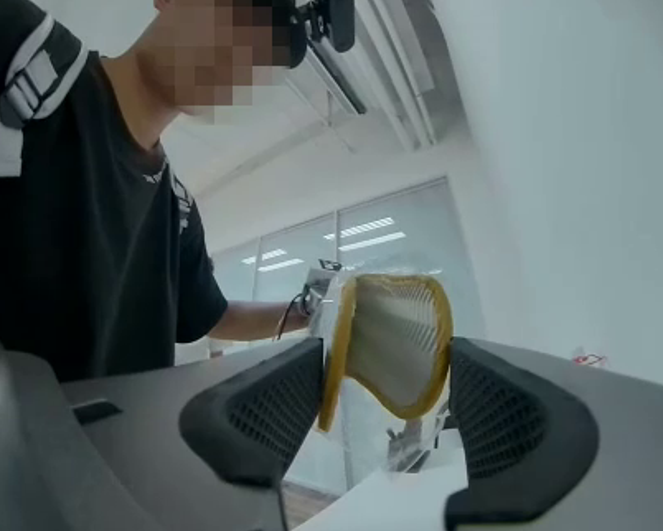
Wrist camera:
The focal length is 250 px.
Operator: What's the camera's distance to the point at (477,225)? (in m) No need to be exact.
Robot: 1.54 m
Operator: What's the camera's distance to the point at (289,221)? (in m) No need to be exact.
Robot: 2.81 m
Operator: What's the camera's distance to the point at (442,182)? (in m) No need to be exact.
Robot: 1.82 m
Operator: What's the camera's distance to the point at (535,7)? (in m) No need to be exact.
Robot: 0.15 m
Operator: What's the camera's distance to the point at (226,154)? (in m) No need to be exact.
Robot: 3.08 m
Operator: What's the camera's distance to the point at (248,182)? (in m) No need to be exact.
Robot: 3.61 m
